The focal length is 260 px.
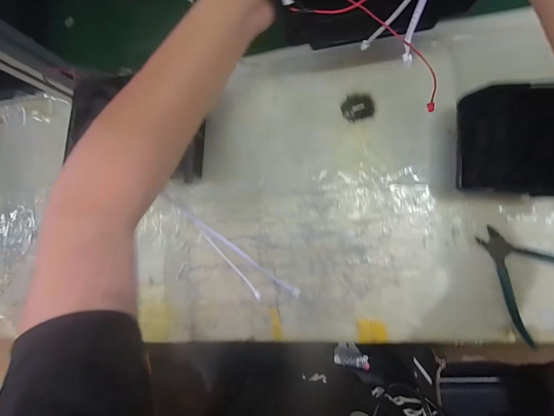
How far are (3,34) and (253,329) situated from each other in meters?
0.49

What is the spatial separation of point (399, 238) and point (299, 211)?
0.459 feet

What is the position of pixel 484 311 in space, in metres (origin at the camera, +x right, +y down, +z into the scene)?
(0.264, 0.132, 0.329)

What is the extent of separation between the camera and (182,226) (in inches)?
15.85

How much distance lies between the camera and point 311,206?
1.213ft

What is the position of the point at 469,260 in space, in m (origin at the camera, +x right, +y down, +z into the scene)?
(0.249, 0.068, 0.334)

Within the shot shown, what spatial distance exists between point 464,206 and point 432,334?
173 millimetres

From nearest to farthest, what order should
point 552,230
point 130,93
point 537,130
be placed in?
point 130,93 → point 537,130 → point 552,230

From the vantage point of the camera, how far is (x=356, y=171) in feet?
1.19

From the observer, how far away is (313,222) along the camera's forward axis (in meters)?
0.37

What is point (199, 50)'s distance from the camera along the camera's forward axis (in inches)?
8.50

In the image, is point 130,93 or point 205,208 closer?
point 130,93

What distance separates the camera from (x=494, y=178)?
0.29 m

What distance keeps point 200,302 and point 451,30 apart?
510mm

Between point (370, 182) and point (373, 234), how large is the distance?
7.2cm

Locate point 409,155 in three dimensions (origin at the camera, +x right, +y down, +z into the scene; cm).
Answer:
(18.1, -7.2, 35.5)

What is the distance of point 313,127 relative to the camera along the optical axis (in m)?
0.38

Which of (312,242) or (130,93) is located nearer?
(130,93)

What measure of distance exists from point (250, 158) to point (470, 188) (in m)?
0.28

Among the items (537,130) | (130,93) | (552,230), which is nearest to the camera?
(130,93)

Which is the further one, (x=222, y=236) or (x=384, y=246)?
(x=222, y=236)

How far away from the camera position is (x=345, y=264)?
36.0 cm

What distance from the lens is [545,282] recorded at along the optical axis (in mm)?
319
